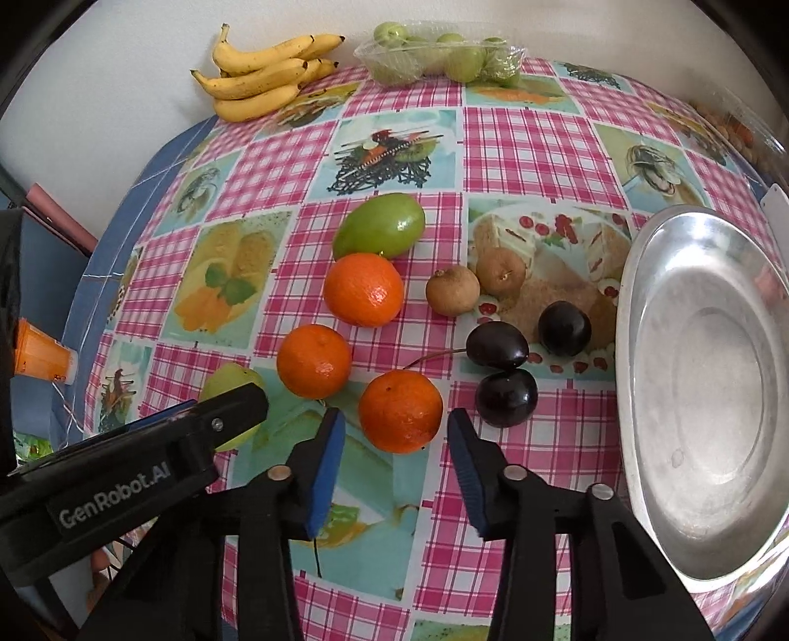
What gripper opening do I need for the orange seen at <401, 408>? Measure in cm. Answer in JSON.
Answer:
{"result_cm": 3.6}
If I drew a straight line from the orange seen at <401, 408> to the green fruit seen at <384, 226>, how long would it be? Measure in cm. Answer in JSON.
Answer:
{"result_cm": 9.3}
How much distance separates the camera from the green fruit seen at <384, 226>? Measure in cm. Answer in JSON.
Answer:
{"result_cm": 15.1}
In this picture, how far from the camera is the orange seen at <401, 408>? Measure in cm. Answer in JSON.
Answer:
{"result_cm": 12.0}
